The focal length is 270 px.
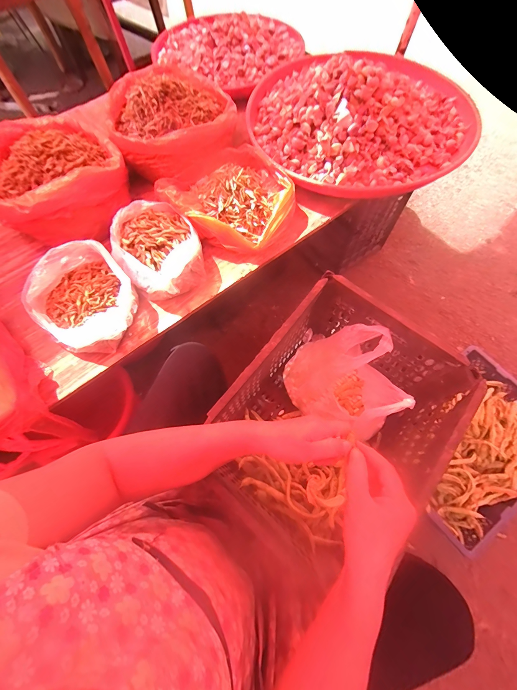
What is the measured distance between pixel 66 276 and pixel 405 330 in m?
0.688

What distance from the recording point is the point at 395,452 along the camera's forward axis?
52.1cm

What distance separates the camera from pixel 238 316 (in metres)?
1.091

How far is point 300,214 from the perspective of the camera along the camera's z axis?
0.671m

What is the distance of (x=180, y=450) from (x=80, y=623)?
17.0 cm

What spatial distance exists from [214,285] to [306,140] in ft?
1.504

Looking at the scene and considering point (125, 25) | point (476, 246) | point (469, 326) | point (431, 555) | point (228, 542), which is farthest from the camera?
point (125, 25)

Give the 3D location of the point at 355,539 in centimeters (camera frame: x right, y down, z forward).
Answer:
(9.9, 19.9, 27.8)

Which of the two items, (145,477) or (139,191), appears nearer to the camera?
(145,477)

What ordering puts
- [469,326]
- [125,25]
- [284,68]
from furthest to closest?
[125,25]
[469,326]
[284,68]

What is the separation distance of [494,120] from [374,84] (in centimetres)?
161.5

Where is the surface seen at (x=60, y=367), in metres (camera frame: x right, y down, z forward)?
(-0.406, 0.045, 0.555)

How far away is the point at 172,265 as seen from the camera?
22.41 inches

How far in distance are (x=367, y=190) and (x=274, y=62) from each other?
2.031ft

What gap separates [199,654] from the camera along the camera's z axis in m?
0.226

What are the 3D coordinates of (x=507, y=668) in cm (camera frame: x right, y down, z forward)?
(61.8, 80.3, 67.3)

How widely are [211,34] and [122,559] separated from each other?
4.637 ft

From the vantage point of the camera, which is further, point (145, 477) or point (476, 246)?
point (476, 246)

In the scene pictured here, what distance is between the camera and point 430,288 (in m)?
1.123

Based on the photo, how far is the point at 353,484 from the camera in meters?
0.307

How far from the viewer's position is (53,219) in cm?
60.5

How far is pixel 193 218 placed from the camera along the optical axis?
1.980 feet
